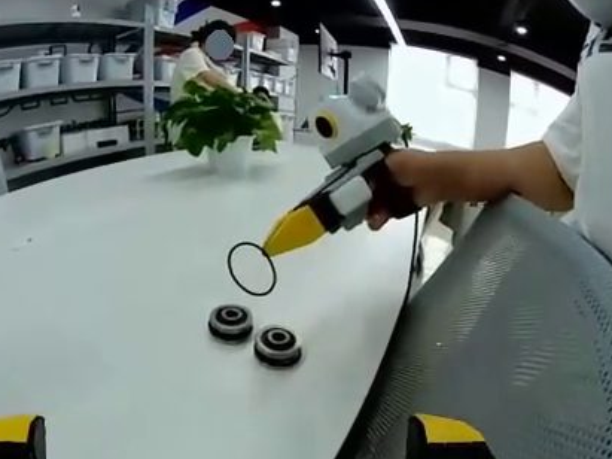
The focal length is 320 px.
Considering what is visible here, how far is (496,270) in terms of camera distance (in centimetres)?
25.6

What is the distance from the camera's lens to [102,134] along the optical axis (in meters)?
2.190

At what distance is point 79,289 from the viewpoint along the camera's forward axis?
0.311 m

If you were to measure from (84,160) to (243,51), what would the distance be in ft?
7.408

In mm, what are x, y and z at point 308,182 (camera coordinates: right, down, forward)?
(12, -141, 947)

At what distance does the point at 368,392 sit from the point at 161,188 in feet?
2.413

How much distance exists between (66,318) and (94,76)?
7.783 ft

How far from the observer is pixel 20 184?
175.7cm

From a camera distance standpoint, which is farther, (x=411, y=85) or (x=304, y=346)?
(x=411, y=85)

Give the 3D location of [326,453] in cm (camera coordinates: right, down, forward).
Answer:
(2.3, 15.4, 18.1)

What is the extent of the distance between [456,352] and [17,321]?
457mm

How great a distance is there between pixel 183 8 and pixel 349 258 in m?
4.014

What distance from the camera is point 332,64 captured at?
2125 millimetres

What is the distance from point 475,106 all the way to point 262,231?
5.785m

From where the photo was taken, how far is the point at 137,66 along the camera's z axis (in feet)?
7.504

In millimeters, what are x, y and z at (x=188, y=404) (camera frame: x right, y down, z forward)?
(-86, 133, 201)

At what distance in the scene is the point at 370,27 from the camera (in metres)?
4.822

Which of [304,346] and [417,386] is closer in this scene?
[417,386]

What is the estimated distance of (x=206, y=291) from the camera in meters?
0.352

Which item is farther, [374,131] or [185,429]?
[374,131]

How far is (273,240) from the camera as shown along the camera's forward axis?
9.50 inches

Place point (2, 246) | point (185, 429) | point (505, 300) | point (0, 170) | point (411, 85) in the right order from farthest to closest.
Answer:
point (411, 85)
point (0, 170)
point (2, 246)
point (505, 300)
point (185, 429)

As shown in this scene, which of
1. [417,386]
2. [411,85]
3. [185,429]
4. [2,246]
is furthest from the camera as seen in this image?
[411,85]
